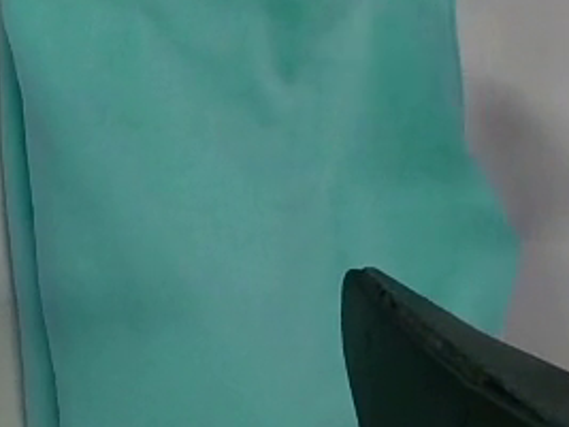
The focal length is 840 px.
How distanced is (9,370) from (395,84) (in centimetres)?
19.3

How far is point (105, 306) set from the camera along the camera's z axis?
0.24 metres

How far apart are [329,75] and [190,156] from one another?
7.6 centimetres

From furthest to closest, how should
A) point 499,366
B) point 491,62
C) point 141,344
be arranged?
point 491,62 > point 141,344 > point 499,366

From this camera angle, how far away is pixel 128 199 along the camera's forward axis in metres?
0.25

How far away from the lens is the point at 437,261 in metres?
0.35

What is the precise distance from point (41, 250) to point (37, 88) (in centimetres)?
4.6

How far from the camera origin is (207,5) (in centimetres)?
27.8

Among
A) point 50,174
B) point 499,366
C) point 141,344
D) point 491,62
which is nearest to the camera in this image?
point 499,366

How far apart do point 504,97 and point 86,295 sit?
0.27 m

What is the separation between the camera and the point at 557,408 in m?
0.09

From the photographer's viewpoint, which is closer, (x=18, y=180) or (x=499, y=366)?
(x=499, y=366)

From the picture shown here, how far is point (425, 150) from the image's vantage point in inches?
13.86

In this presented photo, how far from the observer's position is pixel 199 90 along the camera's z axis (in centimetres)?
27.0

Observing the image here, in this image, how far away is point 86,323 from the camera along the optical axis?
9.42 inches

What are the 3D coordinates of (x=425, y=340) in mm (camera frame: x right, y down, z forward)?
(17, 16, 112)

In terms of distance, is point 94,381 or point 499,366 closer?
point 499,366

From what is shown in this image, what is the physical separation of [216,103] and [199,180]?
2.7 centimetres

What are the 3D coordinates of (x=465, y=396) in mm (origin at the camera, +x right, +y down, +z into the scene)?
(20, 20, 99)

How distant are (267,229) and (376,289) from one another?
16.0cm

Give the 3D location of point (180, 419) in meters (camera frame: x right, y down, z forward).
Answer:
(-0.034, 0.065, 0.267)

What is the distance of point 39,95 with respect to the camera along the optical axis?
22.9 centimetres

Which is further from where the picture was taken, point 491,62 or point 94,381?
point 491,62
